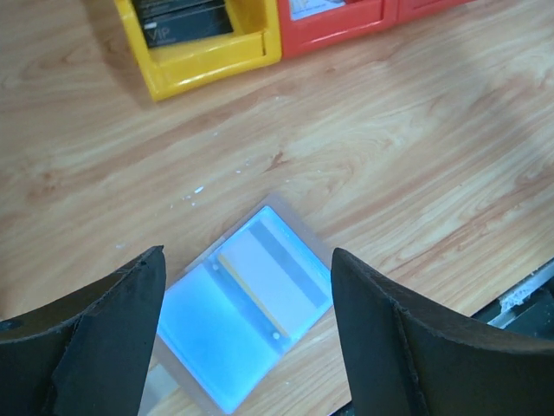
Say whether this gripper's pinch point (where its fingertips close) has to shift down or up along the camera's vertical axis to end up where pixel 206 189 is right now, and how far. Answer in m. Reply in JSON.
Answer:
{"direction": "up", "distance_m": 0.035}

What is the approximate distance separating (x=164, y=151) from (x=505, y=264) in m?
0.33

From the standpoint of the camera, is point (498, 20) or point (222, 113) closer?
point (222, 113)

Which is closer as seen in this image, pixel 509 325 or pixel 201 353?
pixel 201 353

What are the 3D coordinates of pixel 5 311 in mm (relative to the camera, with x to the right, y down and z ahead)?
(-205, 78, 266)

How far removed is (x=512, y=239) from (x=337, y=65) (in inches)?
9.24

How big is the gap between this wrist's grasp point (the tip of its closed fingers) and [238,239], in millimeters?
157

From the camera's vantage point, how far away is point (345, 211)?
1.111 feet

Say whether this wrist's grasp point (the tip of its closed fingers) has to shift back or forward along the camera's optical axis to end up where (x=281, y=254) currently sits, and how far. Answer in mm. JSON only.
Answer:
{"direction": "forward", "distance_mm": 160}

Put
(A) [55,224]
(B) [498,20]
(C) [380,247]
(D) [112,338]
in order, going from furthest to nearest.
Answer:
(B) [498,20] → (C) [380,247] → (A) [55,224] → (D) [112,338]

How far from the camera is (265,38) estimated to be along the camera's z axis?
1.027 ft

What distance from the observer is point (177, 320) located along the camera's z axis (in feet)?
0.92

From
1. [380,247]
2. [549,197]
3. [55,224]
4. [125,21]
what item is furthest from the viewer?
[549,197]

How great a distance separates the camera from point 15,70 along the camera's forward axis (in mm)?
310

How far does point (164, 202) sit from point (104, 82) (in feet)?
0.40

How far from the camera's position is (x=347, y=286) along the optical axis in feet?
0.42

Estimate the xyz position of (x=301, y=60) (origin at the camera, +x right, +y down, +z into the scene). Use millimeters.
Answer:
(23, -144, 367)

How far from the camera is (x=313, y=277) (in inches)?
12.21

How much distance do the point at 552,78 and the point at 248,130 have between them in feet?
1.11

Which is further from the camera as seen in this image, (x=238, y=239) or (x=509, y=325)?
(x=509, y=325)

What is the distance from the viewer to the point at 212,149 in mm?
328

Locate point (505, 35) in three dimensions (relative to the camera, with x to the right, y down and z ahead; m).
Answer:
(0.249, -0.187, 0.424)

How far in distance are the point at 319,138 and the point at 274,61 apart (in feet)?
0.26

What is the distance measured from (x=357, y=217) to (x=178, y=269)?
16.2cm

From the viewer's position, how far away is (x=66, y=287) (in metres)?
0.28

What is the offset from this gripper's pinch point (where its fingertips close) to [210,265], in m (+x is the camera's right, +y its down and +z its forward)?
(-0.042, 0.027, 0.150)

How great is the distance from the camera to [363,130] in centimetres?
36.2
